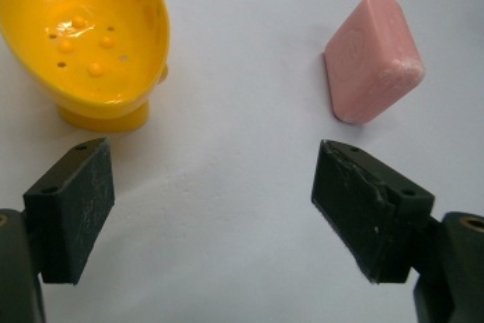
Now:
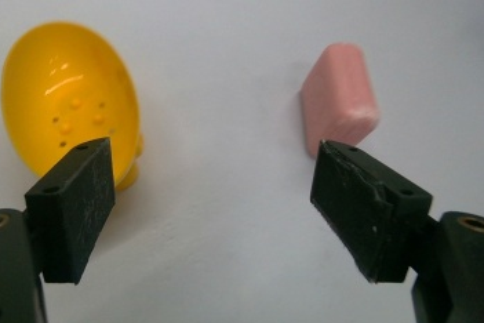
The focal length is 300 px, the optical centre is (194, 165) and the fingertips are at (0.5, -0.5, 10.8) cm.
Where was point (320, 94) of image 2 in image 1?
[355, 47]
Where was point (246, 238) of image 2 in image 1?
[271, 196]
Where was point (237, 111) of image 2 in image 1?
[258, 64]
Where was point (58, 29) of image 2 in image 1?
out of view
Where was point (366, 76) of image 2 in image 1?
[407, 30]
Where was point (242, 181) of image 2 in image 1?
[265, 136]
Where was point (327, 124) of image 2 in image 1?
[365, 78]
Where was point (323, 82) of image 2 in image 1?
[358, 35]
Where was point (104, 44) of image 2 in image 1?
out of view
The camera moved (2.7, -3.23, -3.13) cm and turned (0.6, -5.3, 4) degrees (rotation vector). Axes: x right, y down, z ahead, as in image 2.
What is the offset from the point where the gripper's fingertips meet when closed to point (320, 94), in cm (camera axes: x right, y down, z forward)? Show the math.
In image 1: (355, 47)
Lens distortion: small
Without the rotation = (355, 47) rotated by (-0.6, 5.3, -4) degrees = (383, 32)
Disparity in x = 383 - 320 = 63 px
Pixels from centre = 383 - 194 = 189 px
Depth = (focal length × move right - pixels from centre × move ahead) / disparity = (300 × 2.7 - 189 × (-3.13)) / 63 = (810 - (-591.57)) / 63 = 1401.57 / 63 = 22.2 cm
Right of the camera = (x - centre x) × depth / focal length = (320 - 194) × 22.2 / 300 = 9.3 cm
Down from the camera = (y - centre y) × depth / focal length = (94 - 165) × 22.2 / 300 = -5.3 cm
From the fingertips = (right, down, depth) - fingertips = (9.3, -5.3, 22.2) - (0.5, -0.5, 10.8) = (8.8, -4.8, 11.4) cm
Would closing now pinch that exact spot? no
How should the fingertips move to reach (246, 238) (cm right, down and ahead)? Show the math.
In image 1: (271, 196)
Lens distortion: small
Without the rotation = (271, 196) rotated by (-0.6, 5.3, -4) degrees = (304, 194)
Disparity in x = 304 - 246 = 58 px
Pixels from centre = 304 - 194 = 110 px
Depth = (focal length × move right - pixels from centre × move ahead) / disparity = (300 × 2.7 - 110 × (-3.13)) / 58 = (810 - (-344.3)) / 58 = 1154.3 / 58 = 19.9 cm
Right of the camera = (x - centre x) × depth / focal length = (246 - 194) × 19.9 / 300 = 3.4 cm
Down from the camera = (y - centre y) × depth / focal length = (238 - 165) × 19.9 / 300 = 4.8 cm
From the fingertips = (right, down, depth) - fingertips = (3.4, 4.8, 19.9) - (0.5, -0.5, 10.8) = (2.9, 5.3, 9.1) cm
Would closing now pinch that exact spot? no
